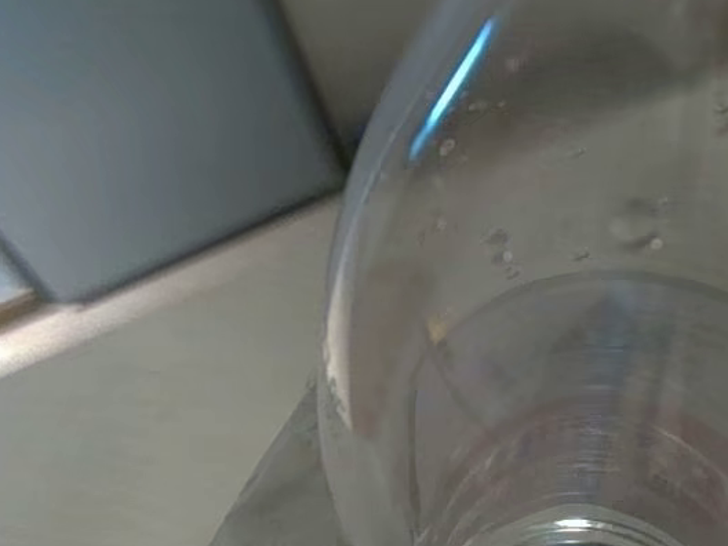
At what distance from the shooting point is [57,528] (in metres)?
0.445

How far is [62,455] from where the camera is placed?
1.543 ft

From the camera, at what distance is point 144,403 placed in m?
0.475

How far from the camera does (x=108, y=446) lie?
1.529ft

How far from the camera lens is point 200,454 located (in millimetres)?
446
